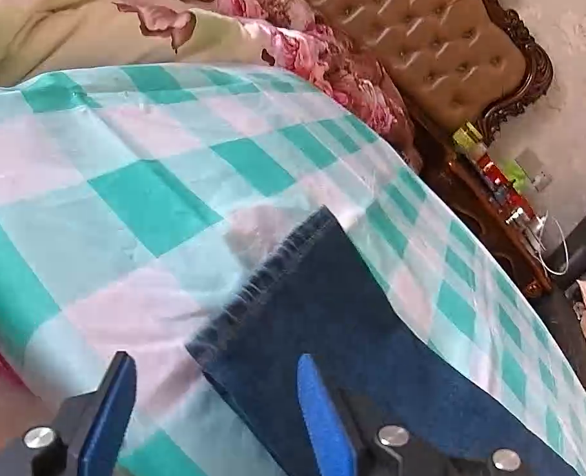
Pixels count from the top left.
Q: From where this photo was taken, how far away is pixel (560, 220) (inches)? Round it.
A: 57
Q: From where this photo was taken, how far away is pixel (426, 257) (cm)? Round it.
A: 44
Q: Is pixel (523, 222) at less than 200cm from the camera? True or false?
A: True.
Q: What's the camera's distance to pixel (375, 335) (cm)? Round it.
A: 26
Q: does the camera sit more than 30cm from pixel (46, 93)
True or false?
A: False.
